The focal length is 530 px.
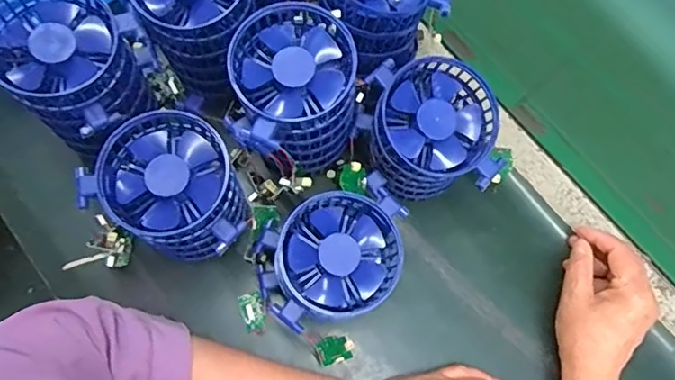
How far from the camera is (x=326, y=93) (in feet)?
1.304

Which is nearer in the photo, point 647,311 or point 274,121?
point 274,121

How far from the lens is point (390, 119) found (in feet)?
1.306

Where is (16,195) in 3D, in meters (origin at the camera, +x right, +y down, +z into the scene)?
(-0.294, 0.005, 0.482)

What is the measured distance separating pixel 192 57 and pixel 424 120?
196 millimetres

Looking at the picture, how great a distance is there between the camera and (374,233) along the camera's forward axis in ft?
1.306

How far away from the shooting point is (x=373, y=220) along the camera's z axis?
40.1 cm

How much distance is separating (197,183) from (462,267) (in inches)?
10.10

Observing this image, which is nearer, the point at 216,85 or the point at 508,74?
the point at 216,85

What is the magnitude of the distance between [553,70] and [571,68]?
21 mm

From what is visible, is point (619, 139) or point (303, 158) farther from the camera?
point (619, 139)

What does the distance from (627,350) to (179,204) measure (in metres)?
0.368

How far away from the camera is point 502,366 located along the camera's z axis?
46.3 cm

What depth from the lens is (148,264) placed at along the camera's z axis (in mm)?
473

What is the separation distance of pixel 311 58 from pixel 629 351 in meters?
0.339

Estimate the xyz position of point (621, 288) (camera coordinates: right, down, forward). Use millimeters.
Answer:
(225, 78, 418)

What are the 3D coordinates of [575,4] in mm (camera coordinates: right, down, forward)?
(302, -235, 668)

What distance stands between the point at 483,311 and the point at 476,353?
0.125 ft

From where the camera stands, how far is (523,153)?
1.699 ft

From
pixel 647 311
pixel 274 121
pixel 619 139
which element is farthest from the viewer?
pixel 619 139

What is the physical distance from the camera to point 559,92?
70.8 centimetres

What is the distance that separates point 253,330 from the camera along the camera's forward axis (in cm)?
45.8

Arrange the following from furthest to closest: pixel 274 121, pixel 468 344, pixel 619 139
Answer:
pixel 619 139, pixel 468 344, pixel 274 121
